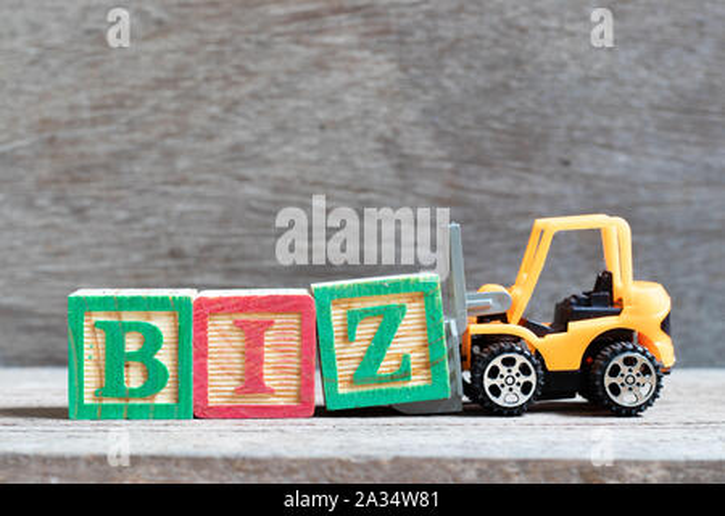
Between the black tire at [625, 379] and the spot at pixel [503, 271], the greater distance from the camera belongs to the spot at pixel [503, 271].
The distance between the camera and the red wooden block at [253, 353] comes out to 33.0 cm.
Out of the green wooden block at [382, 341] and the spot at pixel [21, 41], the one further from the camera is the spot at pixel [21, 41].
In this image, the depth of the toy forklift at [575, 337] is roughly 33.5 cm.
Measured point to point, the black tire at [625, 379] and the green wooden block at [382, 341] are 5.9 cm apart.
